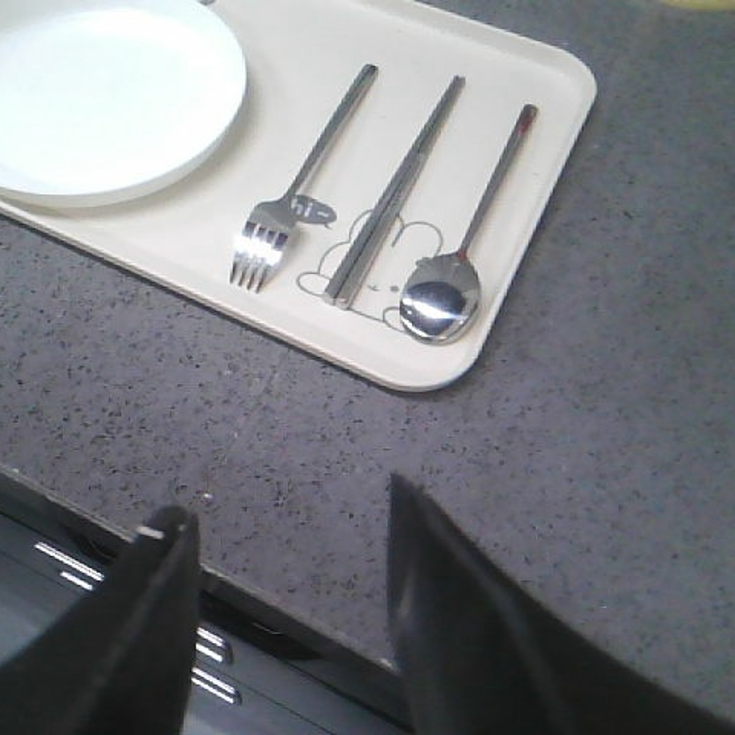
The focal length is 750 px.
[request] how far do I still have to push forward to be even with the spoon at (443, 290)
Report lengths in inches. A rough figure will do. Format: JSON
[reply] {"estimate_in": 10}
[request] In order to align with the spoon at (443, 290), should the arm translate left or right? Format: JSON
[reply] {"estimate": "right"}
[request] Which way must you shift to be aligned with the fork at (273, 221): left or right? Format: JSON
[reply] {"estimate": "left"}
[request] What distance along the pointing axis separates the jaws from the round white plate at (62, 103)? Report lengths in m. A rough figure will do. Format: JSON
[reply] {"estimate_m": 0.36}
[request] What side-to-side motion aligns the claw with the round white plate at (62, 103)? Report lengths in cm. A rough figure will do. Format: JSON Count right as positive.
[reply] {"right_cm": -13}
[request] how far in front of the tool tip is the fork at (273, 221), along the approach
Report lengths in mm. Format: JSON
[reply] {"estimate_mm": 284}
